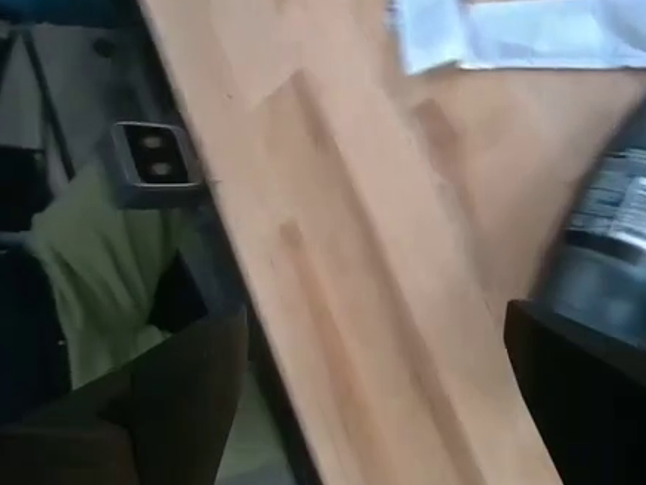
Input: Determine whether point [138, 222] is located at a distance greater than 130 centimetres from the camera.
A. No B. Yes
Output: A
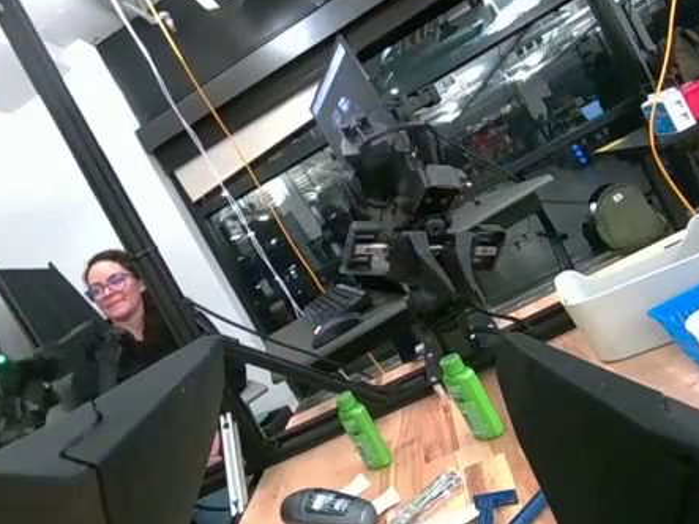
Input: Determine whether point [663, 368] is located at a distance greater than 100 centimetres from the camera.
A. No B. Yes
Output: A
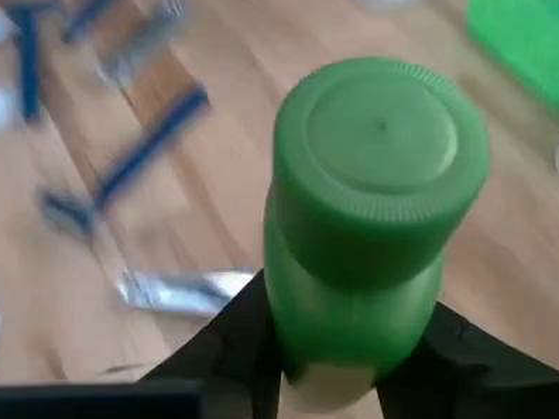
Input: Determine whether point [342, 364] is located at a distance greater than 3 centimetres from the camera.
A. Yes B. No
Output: A
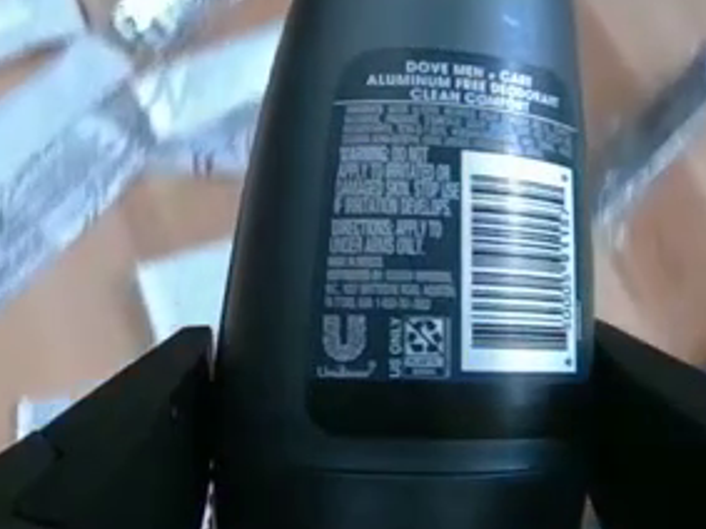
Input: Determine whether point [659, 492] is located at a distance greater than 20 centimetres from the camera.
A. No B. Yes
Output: A
